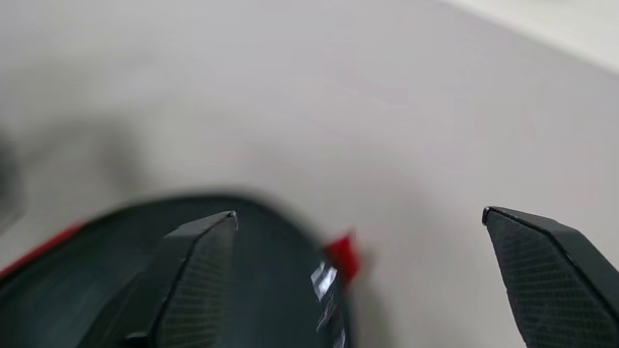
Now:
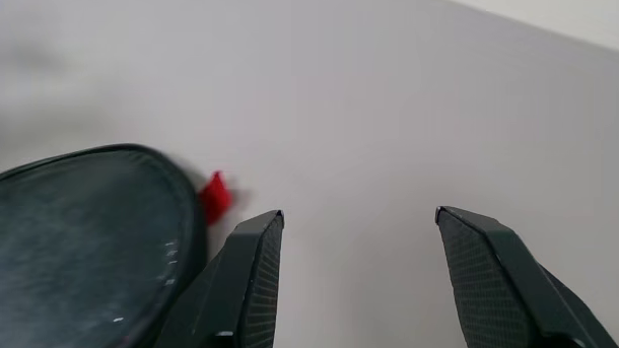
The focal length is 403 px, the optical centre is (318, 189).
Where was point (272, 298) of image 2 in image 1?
on the gripper
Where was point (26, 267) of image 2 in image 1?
hidden
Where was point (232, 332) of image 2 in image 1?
on the gripper
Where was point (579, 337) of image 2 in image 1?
on the gripper
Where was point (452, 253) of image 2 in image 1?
on the gripper
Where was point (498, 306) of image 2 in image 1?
on the gripper
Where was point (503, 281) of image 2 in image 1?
on the gripper
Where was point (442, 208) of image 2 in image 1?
on the gripper
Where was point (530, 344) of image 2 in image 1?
on the gripper
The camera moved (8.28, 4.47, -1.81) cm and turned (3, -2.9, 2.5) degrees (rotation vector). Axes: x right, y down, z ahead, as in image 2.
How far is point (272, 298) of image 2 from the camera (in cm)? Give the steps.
Same point in image 1: it moves with the camera, so can't triangulate
Estimated depth ≈ 8.1 cm
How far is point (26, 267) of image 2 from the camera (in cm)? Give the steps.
Same point in image 1: hidden, so can't triangulate
Estimated depth ≈ 21.3 cm
